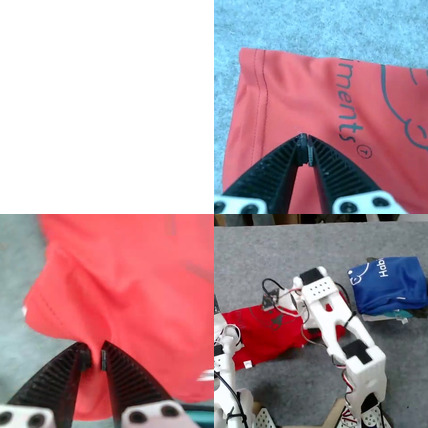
Operator: Find the depth of the flat red shirt @ (354, 89).
Robot: 15.7 cm
Operator: please estimate depth for the surface at (387, 71)
Robot: 16.1 cm
Operator: Between the surface at (297, 185) and the flat red shirt @ (354, 89), what's the distance?
Robot: 8.2 cm
Operator: How distant is the surface at (228, 134) from the surface at (387, 71)?
Robot: 13.3 cm
